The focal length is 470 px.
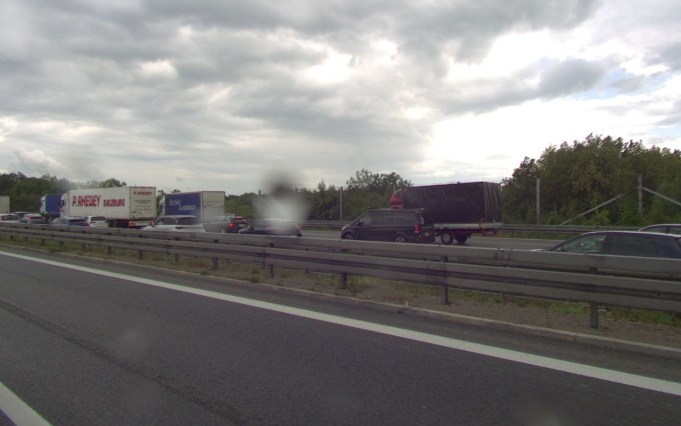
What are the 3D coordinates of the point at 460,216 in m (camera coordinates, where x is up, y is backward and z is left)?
(-0.14, -24.73, -6.32)

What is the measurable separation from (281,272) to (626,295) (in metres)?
10.6

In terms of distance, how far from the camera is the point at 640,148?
5328cm

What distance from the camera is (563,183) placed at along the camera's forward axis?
184 ft

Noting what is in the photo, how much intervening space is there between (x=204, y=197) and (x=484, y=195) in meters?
26.2

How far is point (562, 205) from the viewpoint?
5483 cm

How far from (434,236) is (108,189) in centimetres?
3383

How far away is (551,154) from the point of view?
67083 mm

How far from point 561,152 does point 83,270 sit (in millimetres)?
60561

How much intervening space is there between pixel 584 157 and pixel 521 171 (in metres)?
9.44

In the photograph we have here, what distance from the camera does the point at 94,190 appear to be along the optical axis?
4576 centimetres

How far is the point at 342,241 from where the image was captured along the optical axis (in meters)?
8.16

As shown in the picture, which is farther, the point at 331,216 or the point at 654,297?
the point at 331,216

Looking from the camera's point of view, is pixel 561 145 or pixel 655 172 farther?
pixel 561 145

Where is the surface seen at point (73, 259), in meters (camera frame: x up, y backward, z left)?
(-1.36, -14.17, 8.10)

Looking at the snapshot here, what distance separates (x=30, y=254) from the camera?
16.0 metres

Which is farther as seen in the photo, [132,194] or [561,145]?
[561,145]

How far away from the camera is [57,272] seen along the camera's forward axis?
1123cm

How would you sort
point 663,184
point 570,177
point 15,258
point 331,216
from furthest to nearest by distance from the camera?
point 570,177 > point 331,216 > point 663,184 > point 15,258

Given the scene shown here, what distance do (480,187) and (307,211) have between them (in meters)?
29.6

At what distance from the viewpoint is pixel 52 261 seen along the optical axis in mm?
13681

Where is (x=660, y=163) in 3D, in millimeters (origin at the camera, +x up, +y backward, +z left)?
(5197, -50643, -34438)

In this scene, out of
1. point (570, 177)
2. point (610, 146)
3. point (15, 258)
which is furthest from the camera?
point (610, 146)
